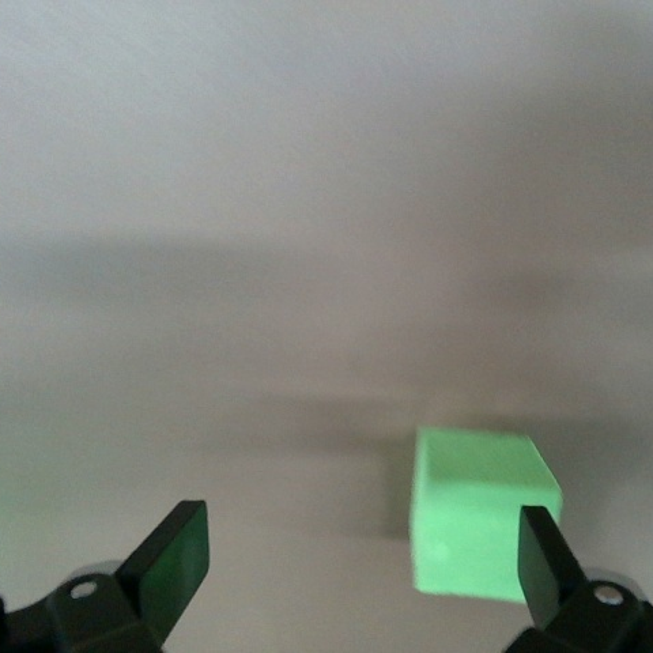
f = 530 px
**Question:** What lateral offset separates the green block at pixel (476, 476) from the gripper's fingertips in inches?
**Answer:** right by 1.8 inches

**Question:** Checking: how far is the green block at pixel (476, 476) from my camera right now in inches?
**Answer:** around 9.1 inches

